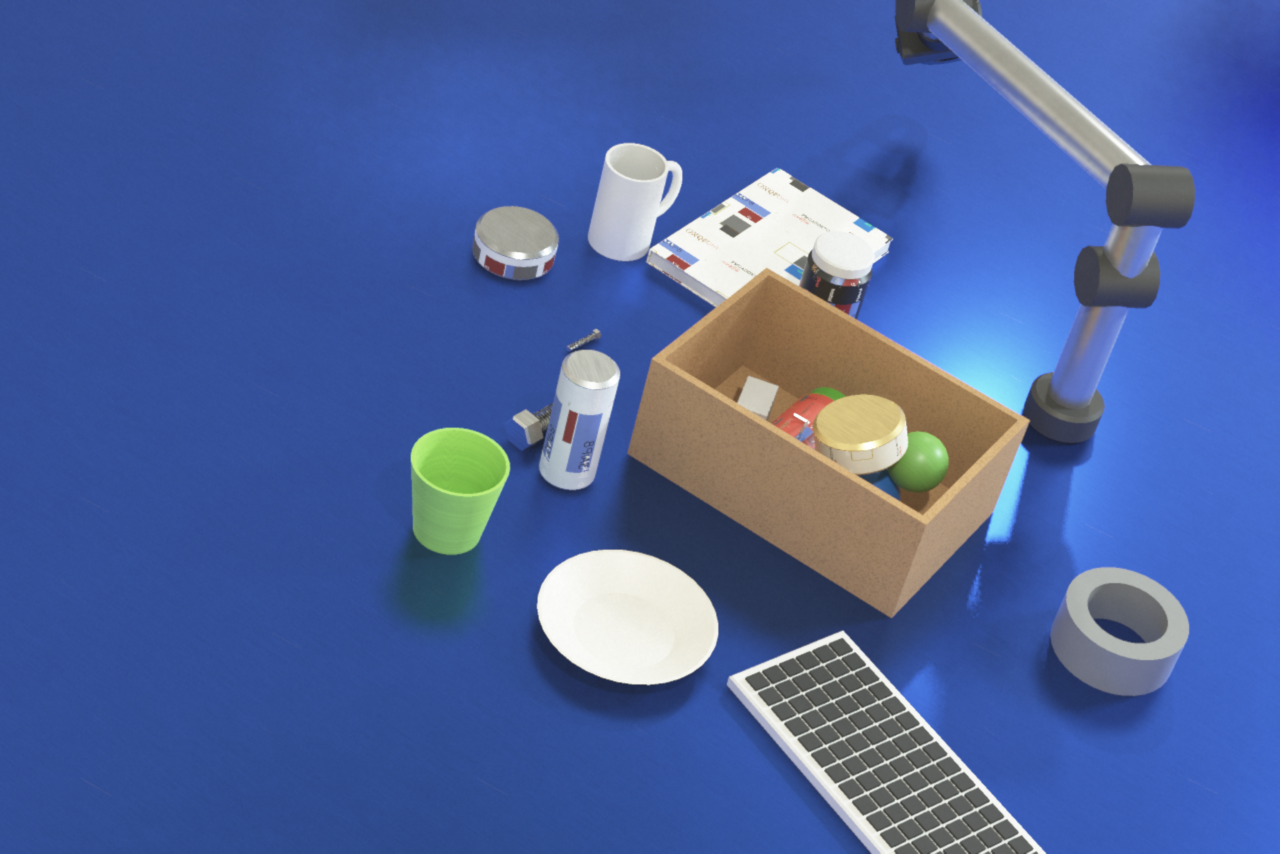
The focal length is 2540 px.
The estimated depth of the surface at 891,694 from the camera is 2.23 m.
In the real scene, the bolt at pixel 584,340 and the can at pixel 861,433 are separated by 0.35 m, point to point.
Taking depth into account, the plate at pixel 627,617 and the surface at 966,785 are 0.33 m apart.
